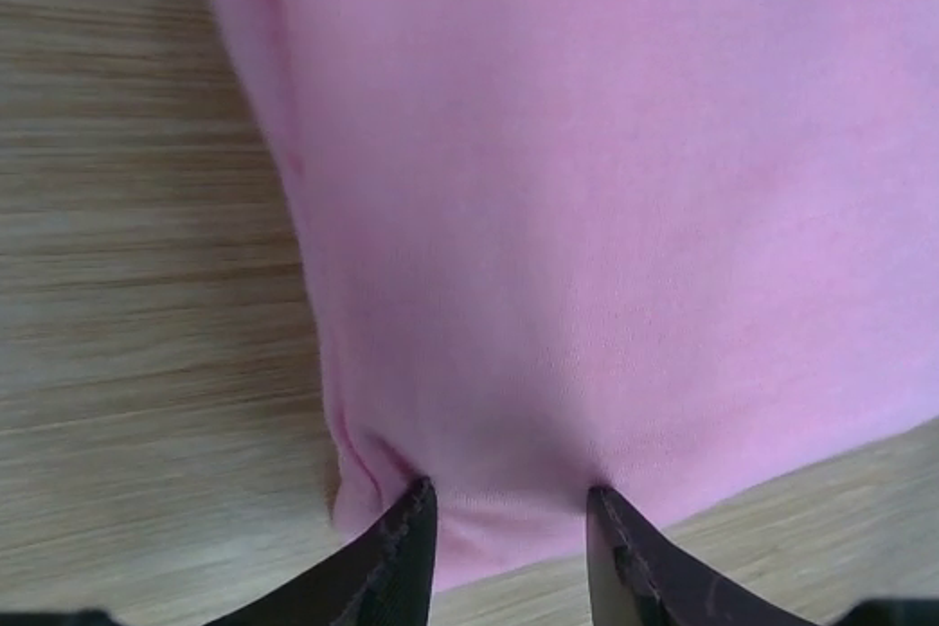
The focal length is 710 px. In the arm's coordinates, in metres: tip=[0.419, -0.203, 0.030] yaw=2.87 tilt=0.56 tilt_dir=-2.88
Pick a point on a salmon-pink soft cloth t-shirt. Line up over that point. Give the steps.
Salmon-pink soft cloth t-shirt: pixel (670, 238)
Spot straight below the gripper: (495, 471)
Error right in the picture ≈ 0.041 m
Error up in the picture ≈ 0.047 m
Picture right, in the arm's axes = (cos(yaw), sin(yaw)) = (cos(2.87), sin(2.87)) = (-0.963, 0.268)
Picture up, in the arm's axes = (-sin(yaw), cos(yaw)) = (-0.268, -0.963)
Move = error right · picture right + error up · picture up = 0.041 · (-0.963, 0.268) + 0.047 · (-0.268, -0.963) = (-0.052, -0.034) m
Target = tip + move = (0.419, -0.203) + (-0.052, -0.034) = (0.367, -0.237) m
Distance to move = √((-0.052)² + (-0.034)²) = 0.062 m
Lined up before moving (within 0.02 m)? 0.062 ≥ 0.02, so no
